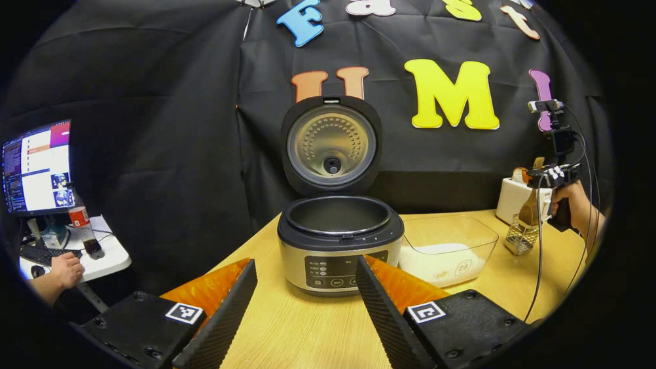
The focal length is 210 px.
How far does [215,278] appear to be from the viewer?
101 mm

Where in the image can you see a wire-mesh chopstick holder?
(520, 239)

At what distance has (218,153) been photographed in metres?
0.792

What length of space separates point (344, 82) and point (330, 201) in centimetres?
53.2

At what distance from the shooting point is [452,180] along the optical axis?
0.638 m

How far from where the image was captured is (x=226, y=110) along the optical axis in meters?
0.784

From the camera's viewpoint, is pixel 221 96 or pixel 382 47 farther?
pixel 221 96

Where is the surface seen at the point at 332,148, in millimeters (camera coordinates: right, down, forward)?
(10, -90, 447)

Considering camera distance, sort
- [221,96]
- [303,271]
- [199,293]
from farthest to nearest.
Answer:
[221,96] > [303,271] > [199,293]

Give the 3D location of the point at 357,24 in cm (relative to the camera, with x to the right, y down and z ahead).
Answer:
(14.2, -73.3, 59.8)

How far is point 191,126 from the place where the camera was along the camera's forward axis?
68.7 centimetres

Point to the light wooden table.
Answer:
(299,335)

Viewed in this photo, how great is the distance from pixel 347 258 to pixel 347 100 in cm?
31.8

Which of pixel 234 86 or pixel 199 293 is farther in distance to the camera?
pixel 234 86

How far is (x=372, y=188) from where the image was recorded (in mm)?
743

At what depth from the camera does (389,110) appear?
0.657 meters

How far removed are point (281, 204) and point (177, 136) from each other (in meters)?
0.562

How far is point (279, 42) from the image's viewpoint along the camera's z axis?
2.402 feet

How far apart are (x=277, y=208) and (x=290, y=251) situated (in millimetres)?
634

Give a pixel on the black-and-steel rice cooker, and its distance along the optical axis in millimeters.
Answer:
(340, 244), 271 millimeters
